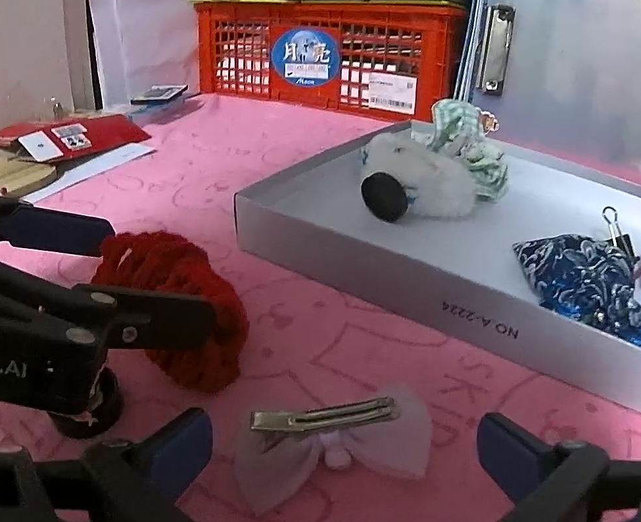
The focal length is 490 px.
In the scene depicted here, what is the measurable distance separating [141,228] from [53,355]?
0.791 ft

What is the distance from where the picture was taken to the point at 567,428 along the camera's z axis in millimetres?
175

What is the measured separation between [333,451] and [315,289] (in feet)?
0.365

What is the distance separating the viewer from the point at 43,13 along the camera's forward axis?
0.460 metres

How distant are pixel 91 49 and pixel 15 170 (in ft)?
0.821

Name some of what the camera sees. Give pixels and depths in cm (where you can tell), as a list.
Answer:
- red scrunchie (202, 366): 18.7 cm
- binder clip (622, 239)
- pale bow hair clip (331, 449): 16.3 cm

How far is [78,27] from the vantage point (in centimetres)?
51.9

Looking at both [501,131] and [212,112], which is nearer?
[501,131]

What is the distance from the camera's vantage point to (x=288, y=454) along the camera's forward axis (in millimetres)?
162

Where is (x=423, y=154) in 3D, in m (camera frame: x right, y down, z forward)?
(0.070, -0.075, 0.330)

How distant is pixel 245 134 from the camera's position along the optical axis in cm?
50.2

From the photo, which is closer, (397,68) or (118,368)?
(118,368)

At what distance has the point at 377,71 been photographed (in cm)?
55.0

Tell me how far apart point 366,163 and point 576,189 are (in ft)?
0.577

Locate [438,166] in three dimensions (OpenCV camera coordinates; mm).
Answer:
(79, -65, 322)

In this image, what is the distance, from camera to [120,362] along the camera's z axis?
21.0cm

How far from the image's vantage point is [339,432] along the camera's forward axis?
16.5 cm

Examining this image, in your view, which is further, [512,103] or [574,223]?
[512,103]
